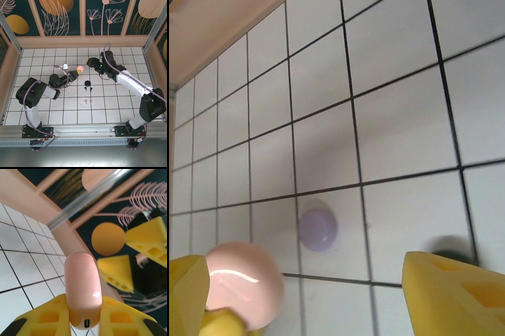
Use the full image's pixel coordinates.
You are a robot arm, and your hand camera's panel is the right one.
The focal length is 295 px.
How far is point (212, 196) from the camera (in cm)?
53.6
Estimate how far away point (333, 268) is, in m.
0.328
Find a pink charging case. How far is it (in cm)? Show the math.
Position in the image: (242, 284)
Edge pixels: (244, 242), (245, 321)
Size in the image = √((245 − 244)² + (321 − 242)²) = 79 px
True size ≈ 4.0 cm
Depth = focal length × true size / size in the image = 295 × 4.0 / 79 = 14.9 cm
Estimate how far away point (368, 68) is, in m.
0.327
